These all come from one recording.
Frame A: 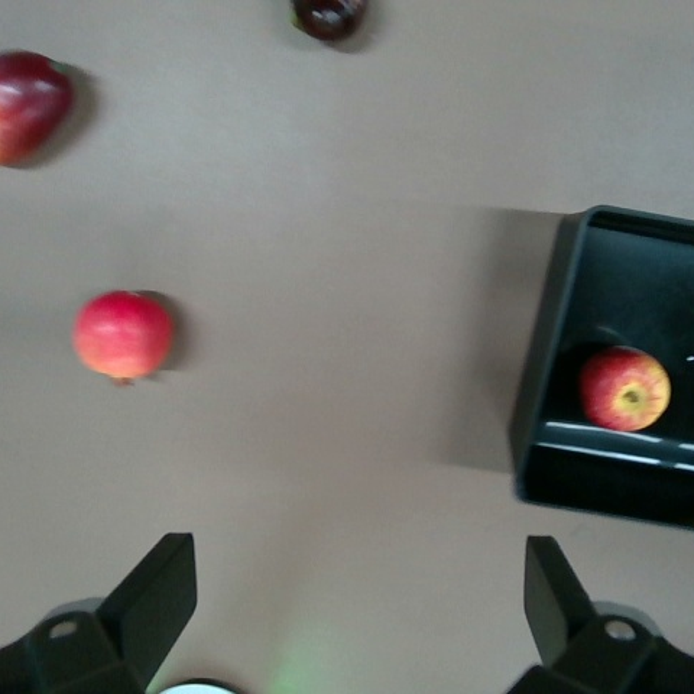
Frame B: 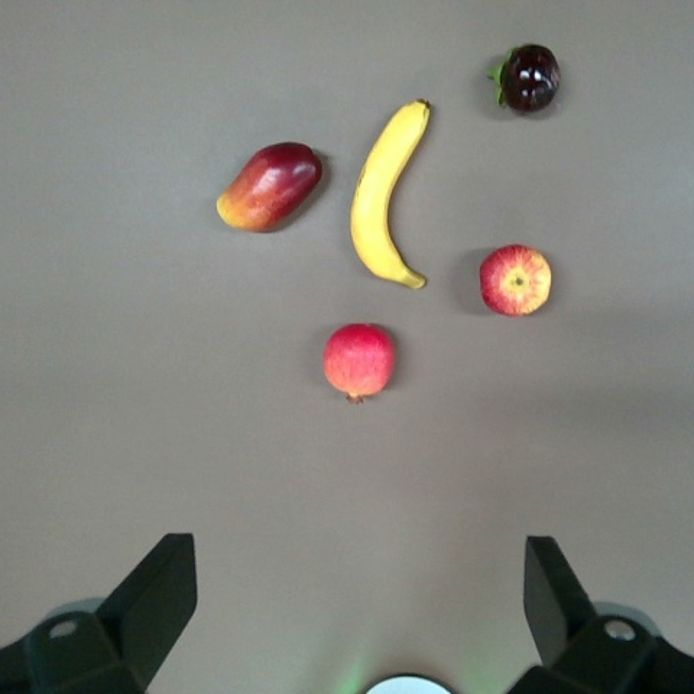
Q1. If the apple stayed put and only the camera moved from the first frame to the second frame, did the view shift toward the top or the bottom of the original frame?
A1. the bottom

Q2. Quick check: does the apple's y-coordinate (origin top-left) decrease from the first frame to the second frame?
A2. yes

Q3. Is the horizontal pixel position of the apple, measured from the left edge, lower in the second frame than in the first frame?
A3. yes

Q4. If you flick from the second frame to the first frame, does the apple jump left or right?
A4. right

